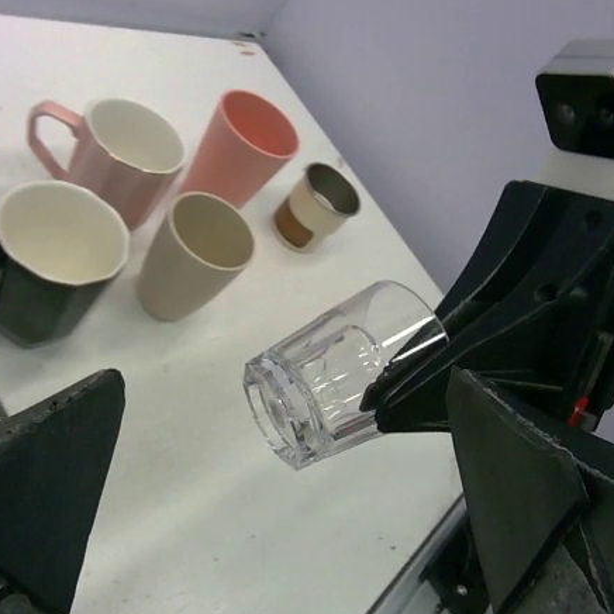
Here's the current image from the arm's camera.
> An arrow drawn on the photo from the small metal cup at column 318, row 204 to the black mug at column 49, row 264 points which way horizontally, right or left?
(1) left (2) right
1
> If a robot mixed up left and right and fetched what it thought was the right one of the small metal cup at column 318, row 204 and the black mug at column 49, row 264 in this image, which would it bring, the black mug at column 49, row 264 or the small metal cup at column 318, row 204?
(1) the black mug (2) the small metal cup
1
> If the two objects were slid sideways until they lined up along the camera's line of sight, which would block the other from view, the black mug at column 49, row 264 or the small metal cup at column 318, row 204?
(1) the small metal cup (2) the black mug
2
